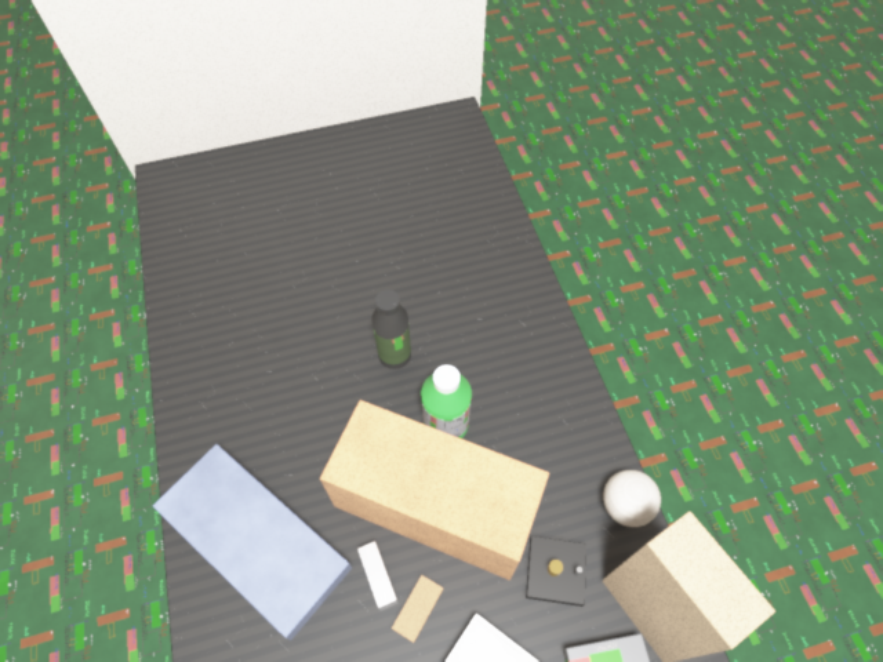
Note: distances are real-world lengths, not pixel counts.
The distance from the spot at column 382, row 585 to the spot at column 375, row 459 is 5.8 in.
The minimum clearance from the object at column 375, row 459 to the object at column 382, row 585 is 0.9 in.
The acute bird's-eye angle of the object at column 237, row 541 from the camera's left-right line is 39°.
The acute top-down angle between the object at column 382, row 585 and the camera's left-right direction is 67°.
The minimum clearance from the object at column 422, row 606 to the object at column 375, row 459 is 1.4 in.
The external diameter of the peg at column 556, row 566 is 0.6 in.
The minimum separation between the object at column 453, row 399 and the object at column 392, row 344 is 2.9 in.
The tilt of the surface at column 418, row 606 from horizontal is 0°.
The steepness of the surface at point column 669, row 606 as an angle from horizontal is 90°.
